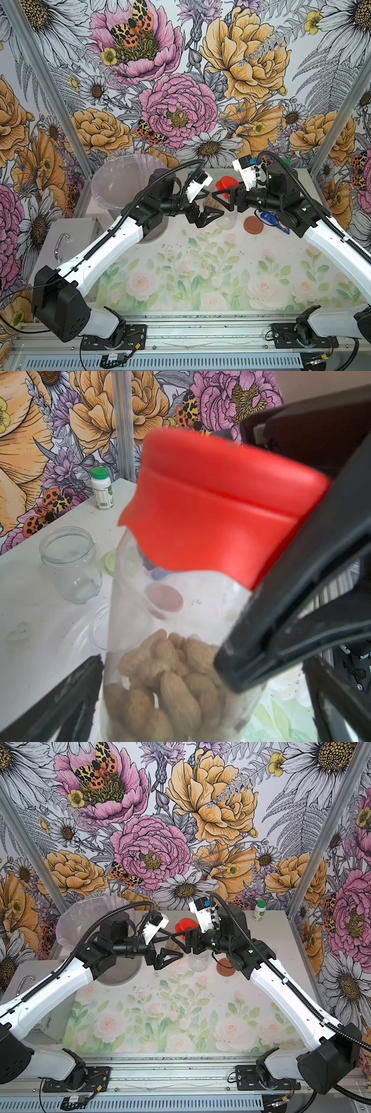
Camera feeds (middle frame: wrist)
End to end, the empty lidless jar near (71, 563) spans about 14.3 cm.
From where the picture was taken, the empty lidless jar near (71, 563) is about 33.2 cm away.
